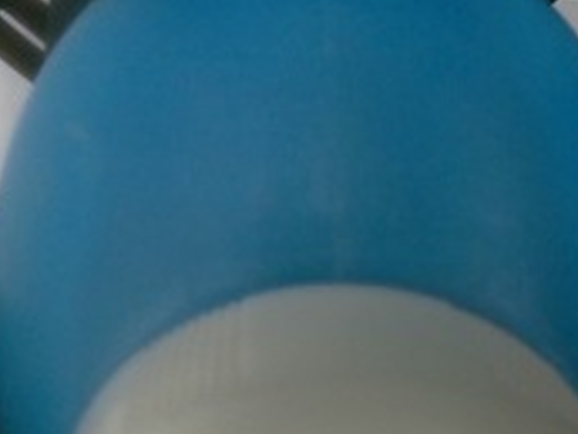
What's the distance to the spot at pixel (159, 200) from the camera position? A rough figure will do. Around 8 cm.
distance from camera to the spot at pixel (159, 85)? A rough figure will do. Looks like 8 cm.
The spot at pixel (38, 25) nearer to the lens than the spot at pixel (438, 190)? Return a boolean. False
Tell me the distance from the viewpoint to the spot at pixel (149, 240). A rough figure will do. Roughly 7 cm.
